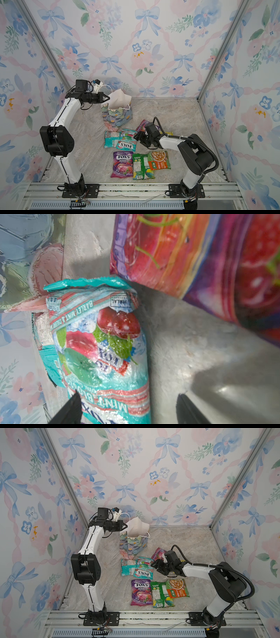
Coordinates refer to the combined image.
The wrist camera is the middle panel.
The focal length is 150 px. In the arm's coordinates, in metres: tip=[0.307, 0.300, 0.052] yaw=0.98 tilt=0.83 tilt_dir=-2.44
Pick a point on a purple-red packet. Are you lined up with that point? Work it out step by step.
Purple-red packet: at (247, 256)
Spot straight below the gripper: (159, 377)
Error right in the image ≈ 0.047 m
Error up in the image ≈ 0.079 m
Image right, in the arm's axes = (cos(yaw), sin(yaw)) = (cos(0.98), sin(0.98)) = (0.557, 0.830)
Image up, in the arm's axes = (-sin(yaw), cos(yaw)) = (-0.830, 0.557)
Move = error right · image right + error up · image up = 0.047 · (0.557, 0.830) + 0.079 · (-0.830, 0.557) = (-0.039, 0.083) m
Target = tip + move = (0.307, 0.300) + (-0.039, 0.083) = (0.268, 0.383) m
Length of the move = √((-0.039)² + 0.083²) = 0.092 m
Lined up (within 0.02 m)? 0.092 ≥ 0.02, so no
